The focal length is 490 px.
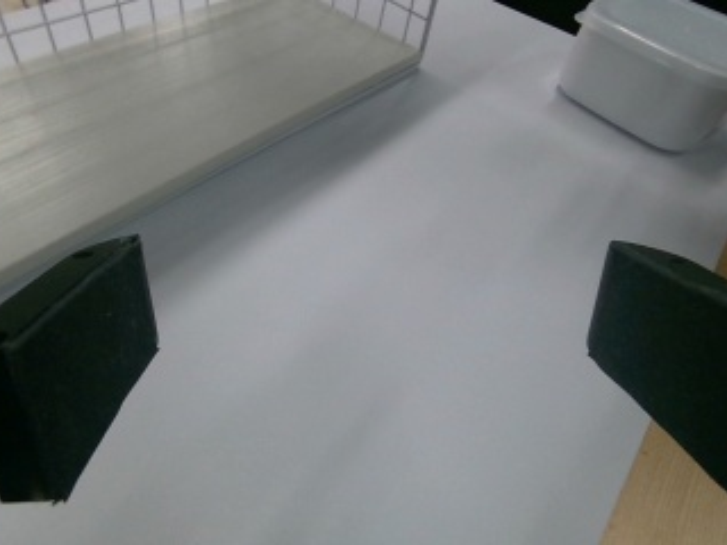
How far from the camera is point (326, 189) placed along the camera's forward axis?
0.958ft

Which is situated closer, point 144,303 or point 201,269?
point 144,303

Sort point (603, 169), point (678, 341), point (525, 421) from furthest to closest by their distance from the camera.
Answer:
point (603, 169), point (525, 421), point (678, 341)

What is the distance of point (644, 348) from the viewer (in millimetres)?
86

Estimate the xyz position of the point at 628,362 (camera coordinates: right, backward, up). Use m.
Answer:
(0.046, -0.089, -0.016)

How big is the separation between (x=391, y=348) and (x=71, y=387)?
17.0 centimetres

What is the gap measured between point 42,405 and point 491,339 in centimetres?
20.8

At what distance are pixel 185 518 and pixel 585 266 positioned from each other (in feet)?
0.782

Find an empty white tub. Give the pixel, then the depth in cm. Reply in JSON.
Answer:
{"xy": [671, 69], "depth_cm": 33.2}

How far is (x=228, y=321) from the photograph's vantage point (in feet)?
0.736

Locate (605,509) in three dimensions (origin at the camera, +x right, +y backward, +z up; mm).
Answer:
(96, -199, -94)

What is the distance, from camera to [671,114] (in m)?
0.350

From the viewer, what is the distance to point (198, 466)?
182 mm

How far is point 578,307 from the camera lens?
0.868 feet

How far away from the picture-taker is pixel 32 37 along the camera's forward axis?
12.65 inches

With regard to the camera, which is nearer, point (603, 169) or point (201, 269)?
point (201, 269)

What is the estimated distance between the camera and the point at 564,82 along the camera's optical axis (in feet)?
1.302

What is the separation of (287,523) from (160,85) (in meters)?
0.269
